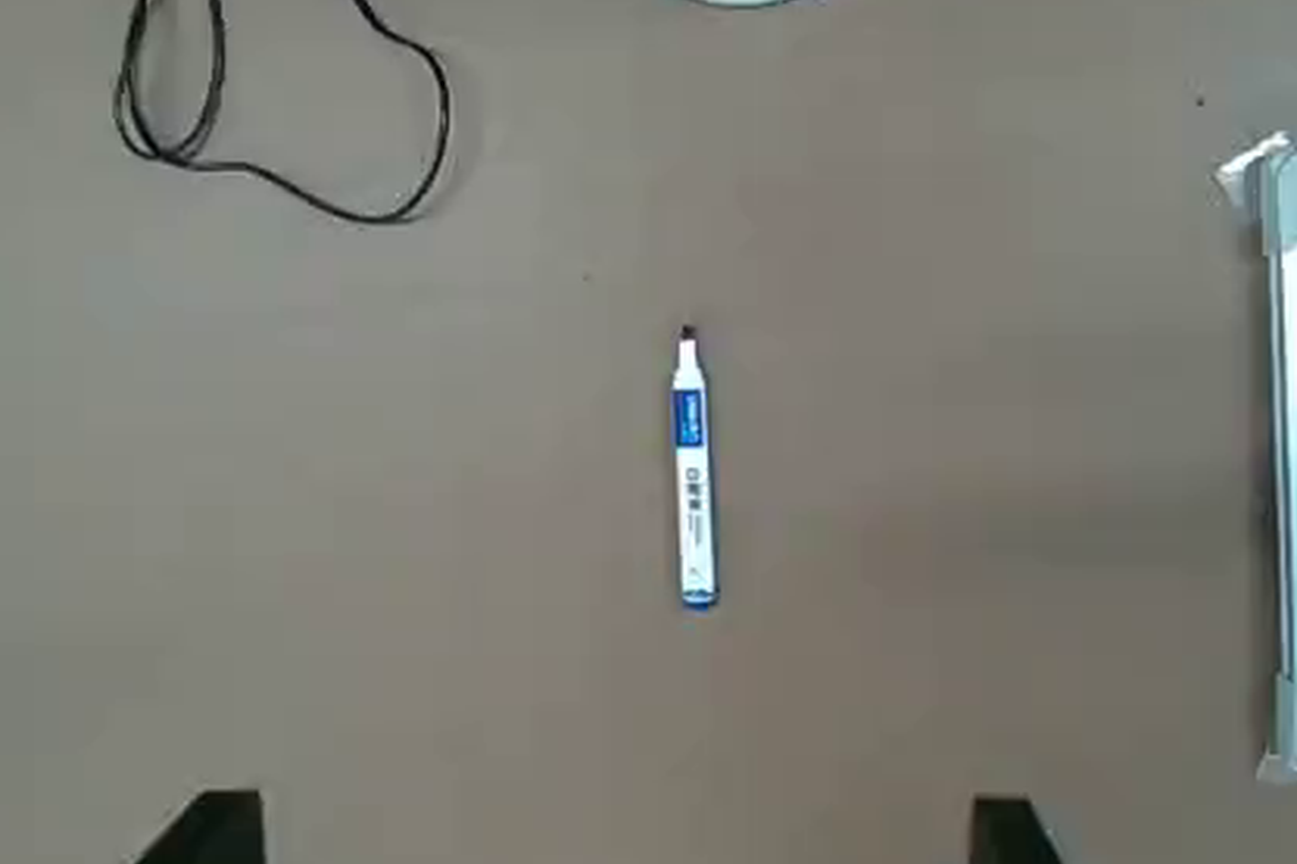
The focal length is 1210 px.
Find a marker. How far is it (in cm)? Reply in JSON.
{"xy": [687, 391], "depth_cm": 58.1}
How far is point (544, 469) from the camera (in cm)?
59.6
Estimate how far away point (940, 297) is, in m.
0.577
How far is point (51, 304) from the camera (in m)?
0.601
